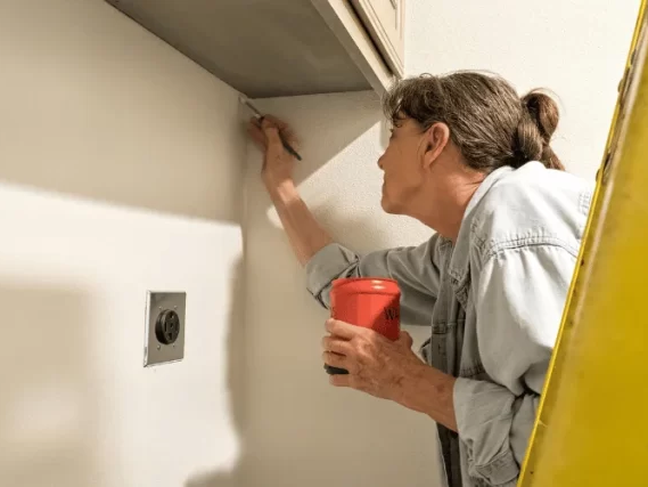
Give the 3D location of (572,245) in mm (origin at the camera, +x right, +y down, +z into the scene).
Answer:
(282, 3, 658)

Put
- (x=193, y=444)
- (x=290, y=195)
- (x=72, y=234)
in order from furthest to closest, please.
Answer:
(x=290, y=195) > (x=193, y=444) > (x=72, y=234)

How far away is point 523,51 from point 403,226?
376mm

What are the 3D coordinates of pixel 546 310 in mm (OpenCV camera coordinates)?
(237, 72, 617)

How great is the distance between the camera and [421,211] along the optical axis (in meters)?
0.89

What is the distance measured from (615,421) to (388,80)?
0.83 m

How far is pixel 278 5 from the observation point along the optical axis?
2.35 ft

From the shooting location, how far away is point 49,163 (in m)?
0.60

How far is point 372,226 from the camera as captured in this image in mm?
1062

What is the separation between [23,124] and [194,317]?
45cm

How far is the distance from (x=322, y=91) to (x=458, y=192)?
385 mm

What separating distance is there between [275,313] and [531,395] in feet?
1.81

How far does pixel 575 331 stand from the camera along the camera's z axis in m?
0.22

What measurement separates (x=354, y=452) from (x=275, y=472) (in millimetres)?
164

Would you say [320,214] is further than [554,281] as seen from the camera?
Yes

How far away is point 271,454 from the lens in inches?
42.0

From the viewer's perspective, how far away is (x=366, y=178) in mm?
1071

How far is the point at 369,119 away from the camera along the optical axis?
108 cm

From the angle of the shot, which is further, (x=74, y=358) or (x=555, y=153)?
(x=555, y=153)

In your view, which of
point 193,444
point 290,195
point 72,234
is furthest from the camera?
point 290,195

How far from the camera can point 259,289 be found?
3.60ft

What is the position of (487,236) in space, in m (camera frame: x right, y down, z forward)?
(0.20, -0.01, 0.69)

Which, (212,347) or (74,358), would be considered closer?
(74,358)
